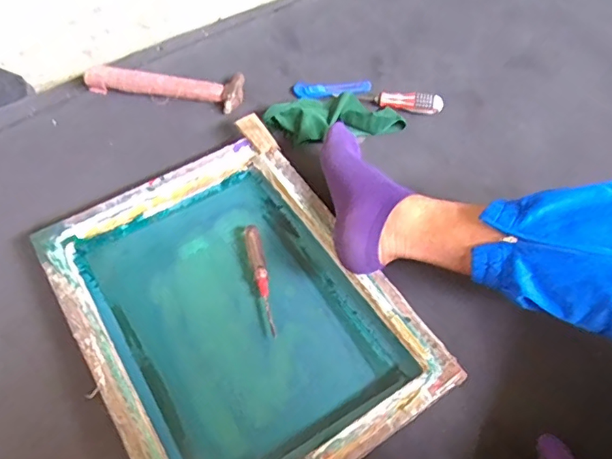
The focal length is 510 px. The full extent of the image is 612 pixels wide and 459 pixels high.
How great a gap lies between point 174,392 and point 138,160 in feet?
1.294

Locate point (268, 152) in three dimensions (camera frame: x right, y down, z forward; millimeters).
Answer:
(-55, -114, 755)

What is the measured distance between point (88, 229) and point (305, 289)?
0.302 meters

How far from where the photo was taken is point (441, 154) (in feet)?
2.660

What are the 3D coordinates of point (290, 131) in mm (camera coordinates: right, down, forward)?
(-24, -153, 798)

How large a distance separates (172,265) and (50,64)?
0.551 metres

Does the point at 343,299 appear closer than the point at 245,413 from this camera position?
No

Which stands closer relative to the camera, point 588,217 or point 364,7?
point 588,217

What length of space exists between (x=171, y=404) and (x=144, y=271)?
18.5 centimetres

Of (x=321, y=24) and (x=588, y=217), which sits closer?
(x=588, y=217)

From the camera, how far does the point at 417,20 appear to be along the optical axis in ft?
3.296

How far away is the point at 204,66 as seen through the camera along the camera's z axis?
896 millimetres

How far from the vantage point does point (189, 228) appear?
0.730 m

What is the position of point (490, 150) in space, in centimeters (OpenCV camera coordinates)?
(28.9, -12.3, 79.7)

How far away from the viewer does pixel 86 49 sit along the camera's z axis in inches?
39.83

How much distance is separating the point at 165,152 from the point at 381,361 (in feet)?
1.559

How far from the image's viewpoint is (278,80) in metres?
0.880

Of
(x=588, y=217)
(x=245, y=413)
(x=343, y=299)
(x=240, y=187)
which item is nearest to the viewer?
(x=588, y=217)

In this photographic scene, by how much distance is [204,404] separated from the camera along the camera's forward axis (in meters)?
0.591

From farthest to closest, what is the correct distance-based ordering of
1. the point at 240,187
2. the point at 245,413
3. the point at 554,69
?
the point at 554,69 > the point at 240,187 > the point at 245,413

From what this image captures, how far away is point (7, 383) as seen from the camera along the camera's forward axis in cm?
59.6

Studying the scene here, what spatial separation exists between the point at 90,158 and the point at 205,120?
0.192m

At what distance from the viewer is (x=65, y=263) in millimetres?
649
